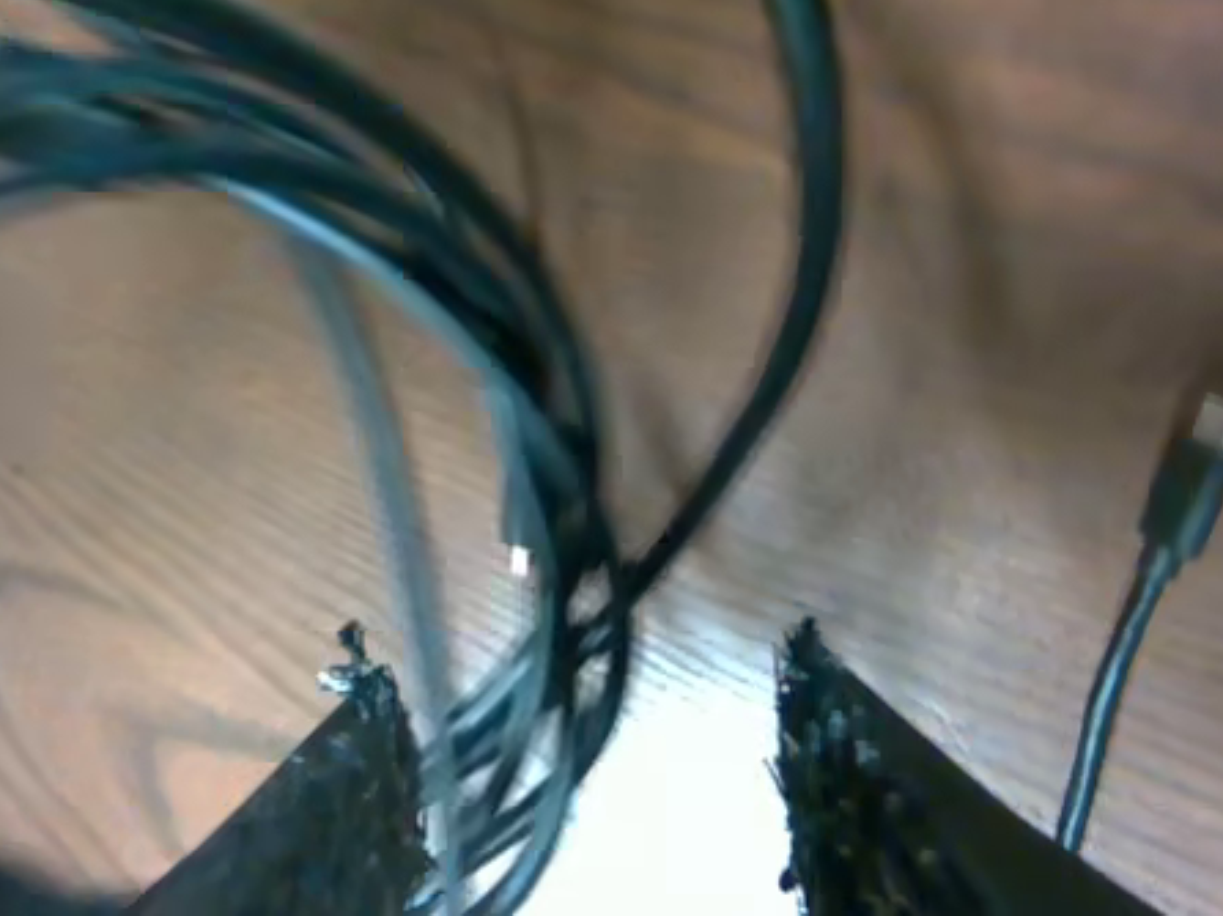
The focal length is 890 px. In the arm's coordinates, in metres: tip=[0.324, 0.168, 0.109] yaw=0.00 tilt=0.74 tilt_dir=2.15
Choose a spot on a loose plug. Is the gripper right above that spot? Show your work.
Loose plug: at (1188, 464)
Going straight down, the gripper lands at: (801, 657)
Error right in the picture ≈ 0.074 m
Error up in the picture ≈ 0.039 m
Picture right, in the arm's axes = (cos(yaw), sin(yaw)) = (cos(0.00), sin(0.00)) = (1.000, 0.000)
Picture up, in the arm's axes = (-sin(yaw), cos(yaw)) = (0.000, 1.000)
Move = error right * picture right + error up * picture up = 0.074 * (1.000, 0.000) + 0.039 * (0.000, 1.000) = (0.074, 0.039) m
Goal = tip + move = (0.324, 0.168) + (0.074, 0.039) = (0.398, 0.207) m
Distance to move = sqrt(0.074^2 + 0.039^2) = 0.084 m
Lined up (within 0.02 m)? 0.084 >= 0.02, so no
